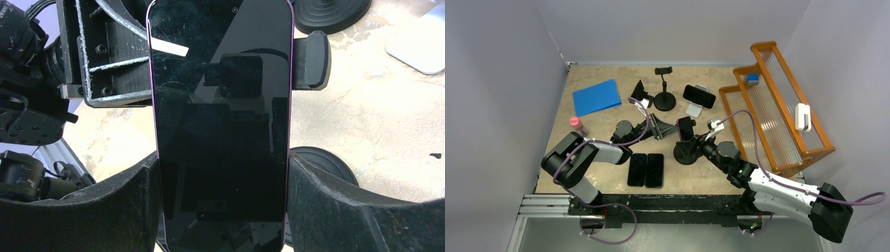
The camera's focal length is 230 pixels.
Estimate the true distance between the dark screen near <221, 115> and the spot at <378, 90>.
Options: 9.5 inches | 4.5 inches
9.5 inches
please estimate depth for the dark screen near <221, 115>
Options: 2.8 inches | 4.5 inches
4.5 inches
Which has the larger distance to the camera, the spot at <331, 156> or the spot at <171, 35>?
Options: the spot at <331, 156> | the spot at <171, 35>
the spot at <331, 156>
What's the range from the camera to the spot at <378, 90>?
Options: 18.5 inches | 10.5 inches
10.5 inches
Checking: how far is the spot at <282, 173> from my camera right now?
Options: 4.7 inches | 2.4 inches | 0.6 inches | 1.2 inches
4.7 inches
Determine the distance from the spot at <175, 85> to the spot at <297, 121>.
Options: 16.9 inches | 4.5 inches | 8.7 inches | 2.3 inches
8.7 inches
